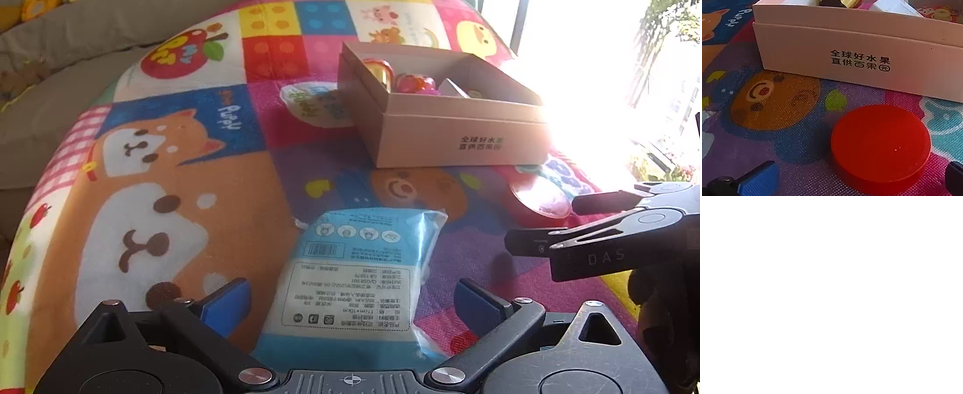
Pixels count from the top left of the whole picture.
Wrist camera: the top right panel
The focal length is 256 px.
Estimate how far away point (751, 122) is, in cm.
19.3
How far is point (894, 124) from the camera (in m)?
0.168
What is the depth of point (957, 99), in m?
0.203
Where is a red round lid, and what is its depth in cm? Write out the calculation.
Pixel: (880, 146)
Edge pixels: (830, 150), (930, 150)
Apparent span = 930 - 830 = 100 px
True span: about 6.2 cm
Distance = focal length * true span / apparent span = 256 * 6.2 / 100 = 15.9 cm
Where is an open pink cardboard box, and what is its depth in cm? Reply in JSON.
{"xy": [875, 62], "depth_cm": 20.2}
